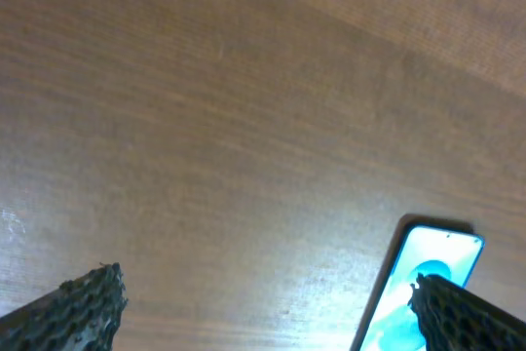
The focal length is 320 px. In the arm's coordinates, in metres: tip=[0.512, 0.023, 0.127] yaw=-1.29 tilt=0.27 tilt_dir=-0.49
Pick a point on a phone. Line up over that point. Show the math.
Phone: at (435, 245)
Spot straight below the gripper: (238, 174)
Error right in the image ≈ 0.162 m
Error up in the image ≈ -0.065 m
Image right, in the arm's axes = (cos(yaw), sin(yaw)) = (cos(-1.29), sin(-1.29)) = (0.277, -0.961)
Image up, in the arm's axes = (-sin(yaw), cos(yaw)) = (0.961, 0.277)
Move = error right × image right + error up × image up = 0.162 × (0.277, -0.961) + (-0.065) × (0.961, 0.277) = (-0.018, -0.174) m
Goal = tip + move = (0.512, 0.023) + (-0.018, -0.174) = (0.494, -0.151) m
Length of the move = √((-0.018)² + (-0.174)²) = 0.175 m
Lined up to begin with (within 0.02 m)? 0.175 ≥ 0.02, so no
